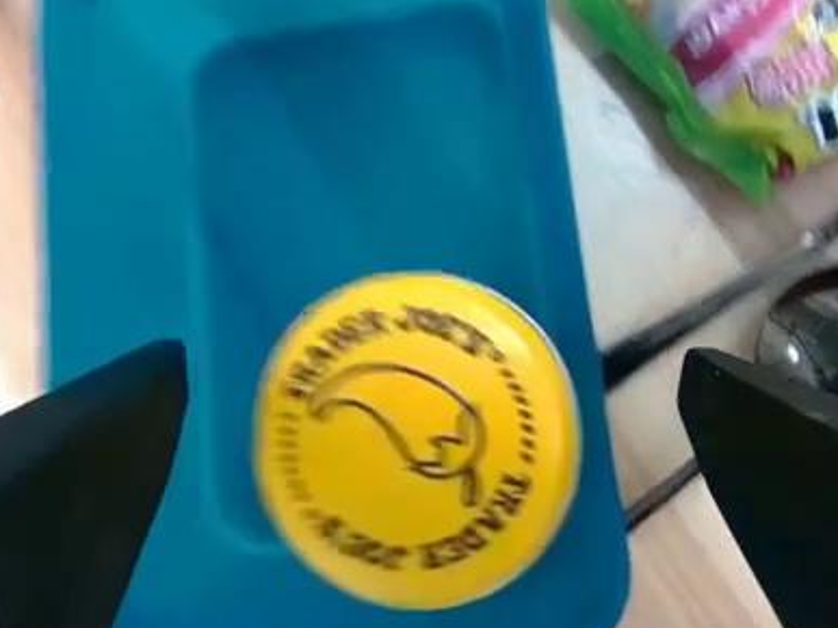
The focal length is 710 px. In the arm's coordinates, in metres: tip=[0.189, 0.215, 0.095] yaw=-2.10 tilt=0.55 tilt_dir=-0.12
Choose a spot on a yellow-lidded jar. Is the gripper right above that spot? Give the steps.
Yellow-lidded jar: pixel (416, 451)
Going straight down, the gripper lands at: (441, 373)
Offset right in the picture ≈ -0.002 m
Offset up in the picture ≈ -0.010 m
Picture right, in the arm's axes = (cos(yaw), sin(yaw)) = (cos(-2.10), sin(-2.10)) = (-0.505, -0.863)
Picture up, in the arm's axes = (-sin(yaw), cos(yaw)) = (0.863, -0.505)
Move = offset right × picture right + offset up × picture up = -0.002 × (-0.505, -0.863) + (-0.010) × (0.863, -0.505) = (-0.008, 0.007) m
Goal = tip + move = (0.189, 0.215) + (-0.008, 0.007) = (0.181, 0.222) m
Length of the move = √((-0.008)² + 0.007²) = 0.011 m
Lined up (within 0.02 m)? 0.011 < 0.02, so yes
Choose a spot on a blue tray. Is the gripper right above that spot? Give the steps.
Blue tray: pixel (310, 122)
Going straight down, the gripper lands at: (441, 373)
Offset right in the picture ≈ -0.058 m
Offset up in the picture ≈ 0.079 m
Picture right, in the arm's axes = (cos(yaw), sin(yaw)) = (cos(-2.10), sin(-2.10)) = (-0.505, -0.863)
Picture up, in the arm's axes = (-sin(yaw), cos(yaw)) = (0.863, -0.505)
Move = offset right × picture right + offset up × picture up = -0.058 × (-0.505, -0.863) + 0.079 × (0.863, -0.505) = (0.097, 0.010) m
Goal = tip + move = (0.189, 0.215) + (0.097, 0.010) = (0.286, 0.225) m
Length of the move = √(0.097² + 0.010²) = 0.098 m
Lined up (within 0.02 m)? 0.098 ≥ 0.02, so no
